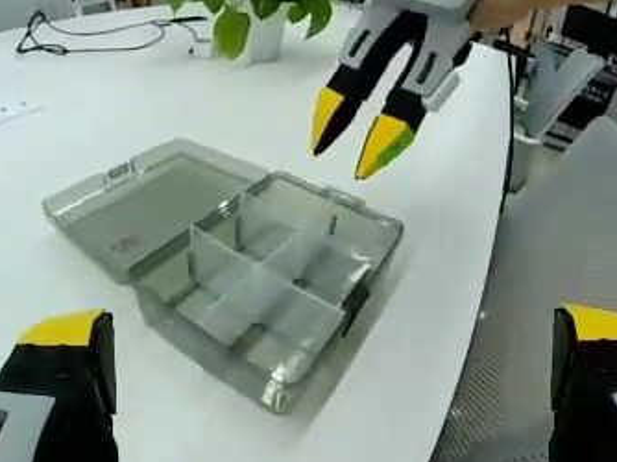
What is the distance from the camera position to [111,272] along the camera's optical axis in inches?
8.77

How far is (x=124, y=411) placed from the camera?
0.611 ft

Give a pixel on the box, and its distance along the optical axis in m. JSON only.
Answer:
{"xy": [257, 278], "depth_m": 0.228}

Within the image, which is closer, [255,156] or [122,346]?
[122,346]

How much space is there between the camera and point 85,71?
55.3 centimetres

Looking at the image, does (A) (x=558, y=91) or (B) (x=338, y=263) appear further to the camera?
(A) (x=558, y=91)

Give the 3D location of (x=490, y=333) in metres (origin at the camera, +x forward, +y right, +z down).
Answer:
(0.271, 0.136, 0.085)

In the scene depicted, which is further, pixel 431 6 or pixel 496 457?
pixel 431 6

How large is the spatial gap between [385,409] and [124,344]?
161 mm

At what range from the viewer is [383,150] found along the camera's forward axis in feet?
0.801

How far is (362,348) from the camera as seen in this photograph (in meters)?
0.250

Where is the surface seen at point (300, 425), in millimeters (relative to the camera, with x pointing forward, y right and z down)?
(202, -6, 112)

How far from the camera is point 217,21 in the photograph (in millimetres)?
602

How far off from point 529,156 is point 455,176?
0.861 metres

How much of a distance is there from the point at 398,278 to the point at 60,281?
258 millimetres

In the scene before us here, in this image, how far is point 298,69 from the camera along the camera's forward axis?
2.325ft

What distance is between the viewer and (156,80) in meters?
0.561

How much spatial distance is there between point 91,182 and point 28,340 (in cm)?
24.2
